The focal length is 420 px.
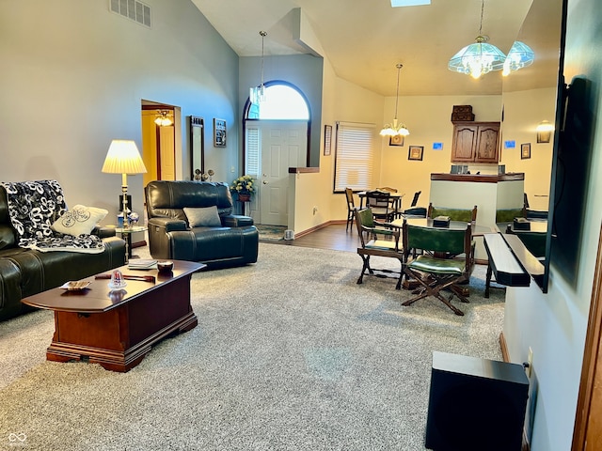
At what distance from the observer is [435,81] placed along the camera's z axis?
27.5 feet

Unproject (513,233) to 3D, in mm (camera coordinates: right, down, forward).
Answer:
(1064, 40, 2121)

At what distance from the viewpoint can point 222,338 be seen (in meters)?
3.16

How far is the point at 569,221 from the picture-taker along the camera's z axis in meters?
1.46

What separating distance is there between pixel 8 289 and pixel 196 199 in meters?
2.55

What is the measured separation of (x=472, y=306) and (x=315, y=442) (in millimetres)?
2569

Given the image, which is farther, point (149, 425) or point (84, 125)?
point (84, 125)

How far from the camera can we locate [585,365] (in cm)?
113

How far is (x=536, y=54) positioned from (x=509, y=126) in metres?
0.51

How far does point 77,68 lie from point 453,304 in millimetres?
5109

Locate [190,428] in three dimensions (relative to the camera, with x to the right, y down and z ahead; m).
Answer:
(-0.55, 1.01, 2.09)

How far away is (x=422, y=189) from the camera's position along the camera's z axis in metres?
9.54

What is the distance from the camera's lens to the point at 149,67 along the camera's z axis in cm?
623

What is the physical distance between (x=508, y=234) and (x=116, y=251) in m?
3.69

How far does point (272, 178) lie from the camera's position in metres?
8.64

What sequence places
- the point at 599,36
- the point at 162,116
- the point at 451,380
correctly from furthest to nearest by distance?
the point at 162,116
the point at 451,380
the point at 599,36

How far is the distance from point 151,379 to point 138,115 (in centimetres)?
463

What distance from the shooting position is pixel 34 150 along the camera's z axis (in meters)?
4.73

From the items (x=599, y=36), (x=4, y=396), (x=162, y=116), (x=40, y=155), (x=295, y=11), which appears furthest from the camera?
(x=162, y=116)

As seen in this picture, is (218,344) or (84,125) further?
(84,125)

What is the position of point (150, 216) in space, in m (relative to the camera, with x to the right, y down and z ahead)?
(-1.87, -0.11, 5.23)

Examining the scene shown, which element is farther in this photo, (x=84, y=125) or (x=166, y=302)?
(x=84, y=125)

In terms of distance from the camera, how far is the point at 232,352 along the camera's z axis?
9.61ft
